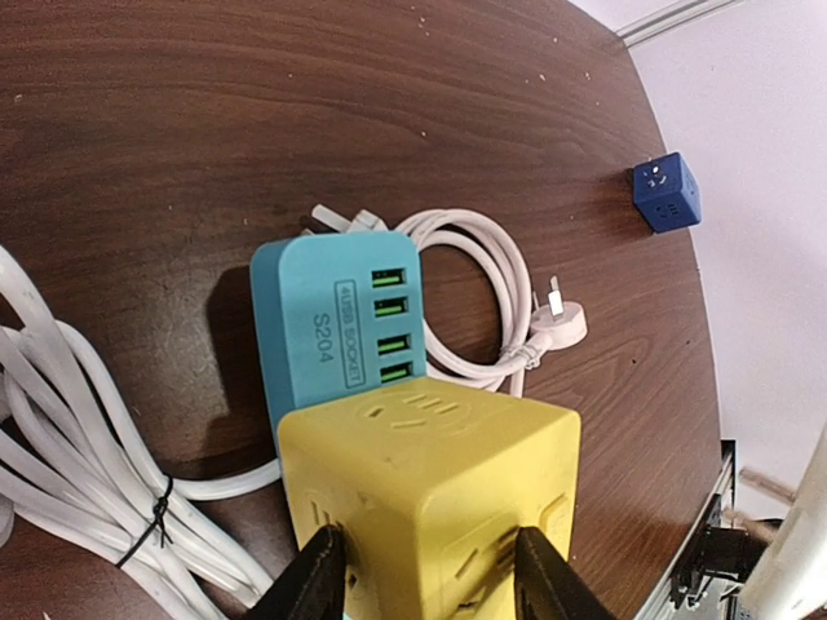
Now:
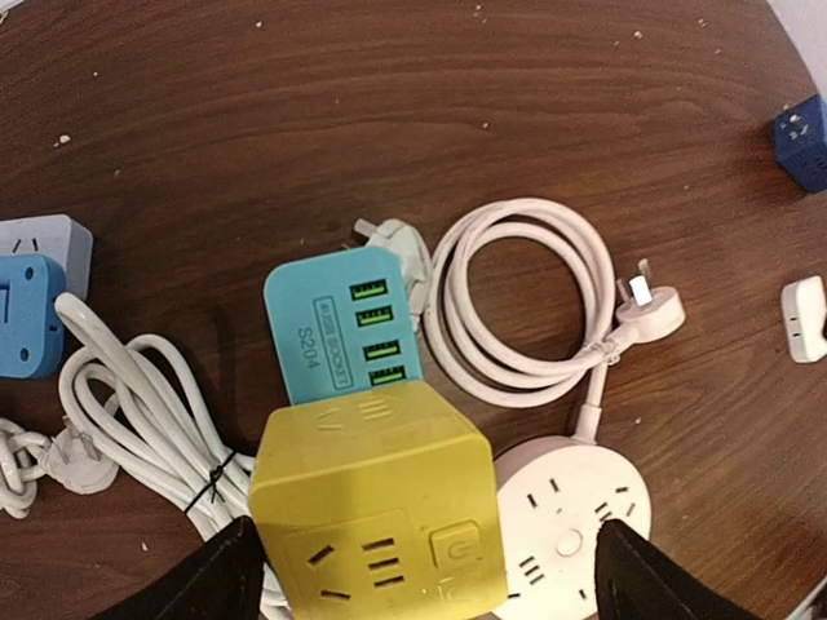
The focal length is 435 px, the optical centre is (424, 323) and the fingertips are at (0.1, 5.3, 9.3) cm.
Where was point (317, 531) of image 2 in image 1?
[471, 533]
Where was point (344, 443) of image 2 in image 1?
[460, 435]
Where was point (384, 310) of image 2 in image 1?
[397, 301]
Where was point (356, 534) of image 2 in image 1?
[498, 528]
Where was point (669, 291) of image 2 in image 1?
[576, 306]
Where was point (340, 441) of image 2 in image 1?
[450, 433]
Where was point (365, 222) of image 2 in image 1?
[325, 209]
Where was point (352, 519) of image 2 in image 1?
[498, 512]
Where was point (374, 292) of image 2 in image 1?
[390, 281]
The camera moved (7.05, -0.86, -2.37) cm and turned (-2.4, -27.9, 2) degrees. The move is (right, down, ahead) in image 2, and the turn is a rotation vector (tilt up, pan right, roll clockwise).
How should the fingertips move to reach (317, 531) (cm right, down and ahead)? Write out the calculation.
In image 1: (471, 533)
Lens distortion: noticeable, but triangulation still works here
Without the rotation = (471, 533) rotated by (2.4, 27.9, -2) degrees = (723, 544)
Disparity in x = 723 - 317 = 406 px
Pixels from centre = 723 - 424 = 299 px
Depth = (focal length * move right - pixels from centre * move ahead) / disparity = (435 * 7.05 - 299 * (-2.37)) / 406 = (3066.75 - (-708.63)) / 406 = 3775.38 / 406 = 9.3 cm
Right of the camera ~ -2.5 cm
Down from the camera ~ 4.9 cm
From the fingertips = (right, down, depth) - fingertips = (-2.5, 4.9, 9.3) - (0.1, 5.3, 9.3) = (-2.6, -0.4, 0.0) cm
Between the fingers? maybe
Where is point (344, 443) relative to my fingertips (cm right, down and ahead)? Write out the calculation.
In image 1: (460, 435)
Lens distortion: small
Without the rotation = (460, 435) rotated by (2.4, 27.9, -2) degrees = (705, 428)
Disparity in x = 705 - 344 = 361 px
Pixels from centre = 705 - 424 = 281 px
Depth = (focal length * move right - pixels from centre * move ahead) / disparity = (435 * 7.05 - 281 * (-2.37)) / 361 = (3066.75 - (-665.97)) / 361 = 3732.72 / 361 = 10.3 cm
Right of the camera ~ -2.0 cm
Down from the camera ~ 3.0 cm
From the fingertips = (right, down, depth) - fingertips = (-2.0, 3.0, 10.3) - (0.1, 5.3, 9.3) = (-2.1, -2.3, 1.0) cm
Between the fingers? no
